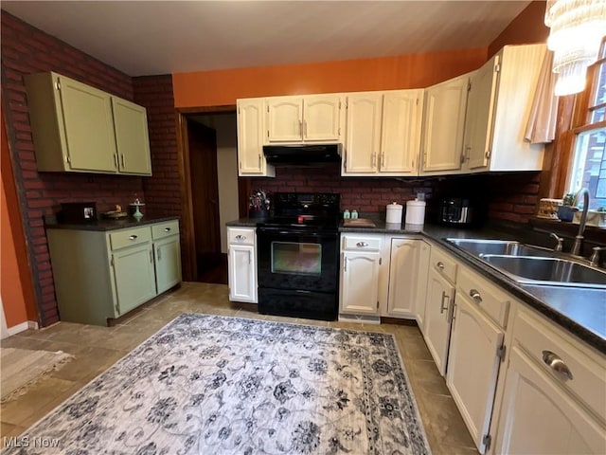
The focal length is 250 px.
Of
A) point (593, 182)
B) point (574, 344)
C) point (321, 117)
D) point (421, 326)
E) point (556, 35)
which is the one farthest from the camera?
point (321, 117)

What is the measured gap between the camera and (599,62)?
4.58 feet

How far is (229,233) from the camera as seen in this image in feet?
8.18

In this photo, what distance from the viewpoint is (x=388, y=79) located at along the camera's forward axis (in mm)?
2594

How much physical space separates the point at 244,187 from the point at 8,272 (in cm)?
259

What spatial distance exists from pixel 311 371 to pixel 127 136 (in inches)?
116

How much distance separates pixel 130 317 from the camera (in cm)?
246

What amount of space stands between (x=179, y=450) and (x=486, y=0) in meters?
3.30

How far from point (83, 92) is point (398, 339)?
137 inches

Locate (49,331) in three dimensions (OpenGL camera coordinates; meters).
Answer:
(-2.20, -0.90, -2.20)

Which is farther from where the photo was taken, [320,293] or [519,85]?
[320,293]

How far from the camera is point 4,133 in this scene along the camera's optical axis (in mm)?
1974

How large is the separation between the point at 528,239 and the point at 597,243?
17.3 inches

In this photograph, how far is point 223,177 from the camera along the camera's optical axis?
14.0 feet

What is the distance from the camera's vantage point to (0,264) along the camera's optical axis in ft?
6.63

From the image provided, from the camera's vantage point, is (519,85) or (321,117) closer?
(519,85)

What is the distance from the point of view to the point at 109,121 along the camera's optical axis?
8.27 feet

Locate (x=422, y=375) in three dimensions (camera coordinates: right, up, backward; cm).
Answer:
(81, -100, -171)

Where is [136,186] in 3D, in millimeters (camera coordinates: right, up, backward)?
(-2096, 520, -3195)

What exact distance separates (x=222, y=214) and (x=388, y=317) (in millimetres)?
3141

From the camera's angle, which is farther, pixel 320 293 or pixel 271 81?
pixel 271 81

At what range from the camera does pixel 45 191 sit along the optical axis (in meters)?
2.23

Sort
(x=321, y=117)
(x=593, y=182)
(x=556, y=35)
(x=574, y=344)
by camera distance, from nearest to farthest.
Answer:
(x=574, y=344), (x=556, y=35), (x=593, y=182), (x=321, y=117)
